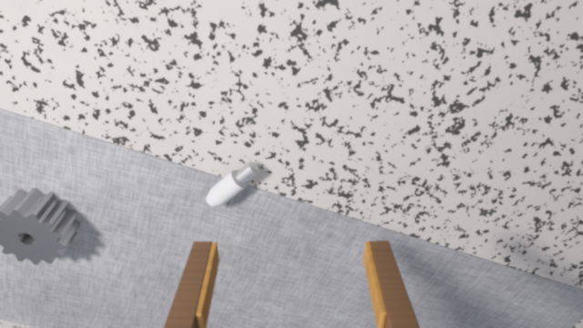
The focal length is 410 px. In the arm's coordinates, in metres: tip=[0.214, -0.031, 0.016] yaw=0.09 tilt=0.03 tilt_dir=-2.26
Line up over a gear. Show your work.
Gear: pixel (36, 226)
Going straight down, the gripper lands at: (293, 122)
Offset right in the picture ≈ -0.158 m
Offset up in the picture ≈ -0.061 m
Picture right, in the arm's axes = (cos(yaw), sin(yaw)) = (cos(0.09), sin(0.09)) = (0.996, 0.090)
Picture up, in the arm's axes = (-sin(yaw), cos(yaw)) = (-0.090, 0.996)
Move = offset right × picture right + offset up × picture up = -0.158 × (0.996, 0.090) + (-0.061) × (-0.090, 0.996) = (-0.152, -0.075) m
Goal = tip + move = (0.214, -0.031) + (-0.152, -0.075) = (0.062, -0.106) m
Length of the move = √((-0.152)² + (-0.075)²) = 0.169 m
Lined up to begin with (within 0.02 m)? 0.169 ≥ 0.02, so no
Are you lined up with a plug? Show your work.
Plug: pixel (231, 185)
Going straight down, the gripper lands at: (293, 122)
Offset right in the picture ≈ -0.037 m
Offset up in the picture ≈ -0.036 m
Picture right, in the arm's axes = (cos(yaw), sin(yaw)) = (cos(0.09), sin(0.09)) = (0.996, 0.090)
Picture up, in the arm's axes = (-sin(yaw), cos(yaw)) = (-0.090, 0.996)
Move = offset right × picture right + offset up × picture up = -0.037 × (0.996, 0.090) + (-0.036) × (-0.090, 0.996) = (-0.034, -0.039) m
Goal = tip + move = (0.214, -0.031) + (-0.034, -0.039) = (0.180, -0.070) m
Length of the move = √((-0.034)² + (-0.039)²) = 0.052 m
Lined up (within 0.02 m)? 0.052 ≥ 0.02, so no
